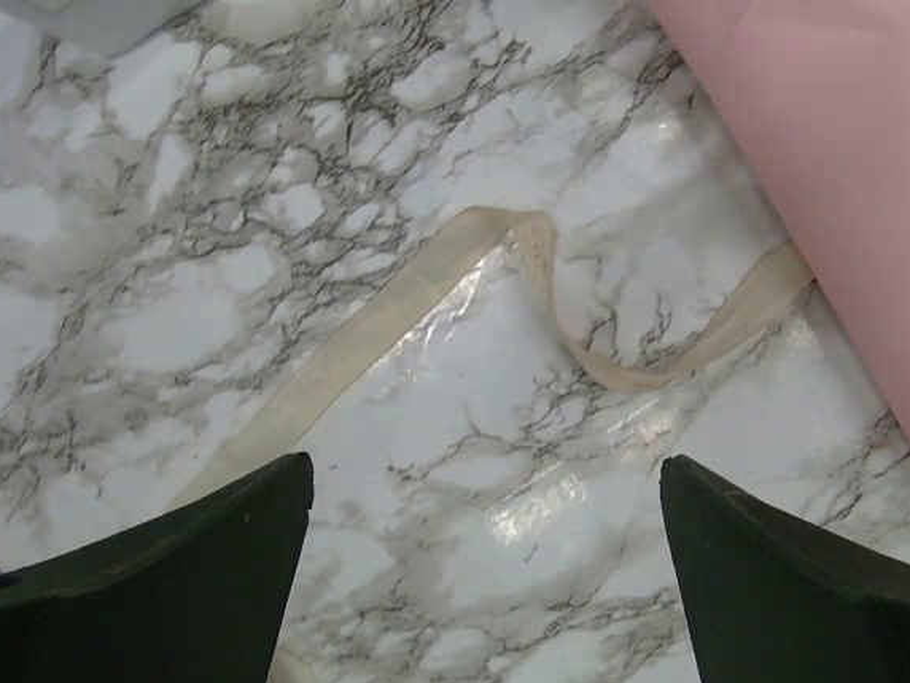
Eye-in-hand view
Operator: Is the marble less than 20 cm from where the fingers end? Answer yes or no.
Robot: No
Operator: How far ahead of the fingertips, along the approach axis, is the pale pink paper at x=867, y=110 in centimetres? Round it.
Robot: 14
Operator: Does the pale pink paper lie left or right of the jaws?
Robot: right
